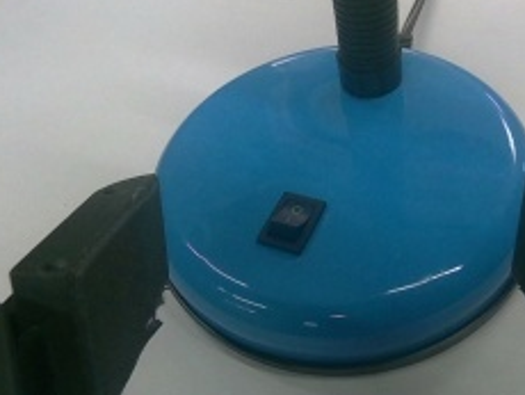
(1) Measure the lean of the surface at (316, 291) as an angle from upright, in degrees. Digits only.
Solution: 81
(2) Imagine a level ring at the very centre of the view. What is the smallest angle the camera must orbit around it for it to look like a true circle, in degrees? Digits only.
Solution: 42
